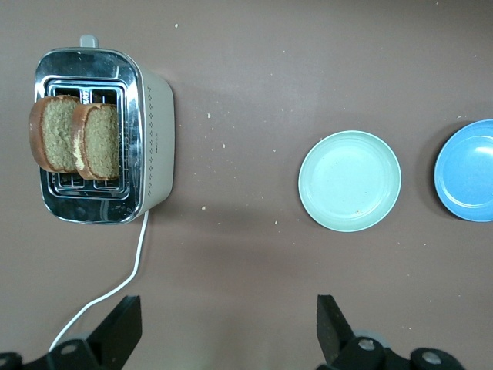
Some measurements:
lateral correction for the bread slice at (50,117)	left
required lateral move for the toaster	left
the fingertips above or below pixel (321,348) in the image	above
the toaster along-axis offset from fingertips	25.4 cm
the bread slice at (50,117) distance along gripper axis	23.2 cm
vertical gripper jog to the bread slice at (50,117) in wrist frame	13.4 cm up
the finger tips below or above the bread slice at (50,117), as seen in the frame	below
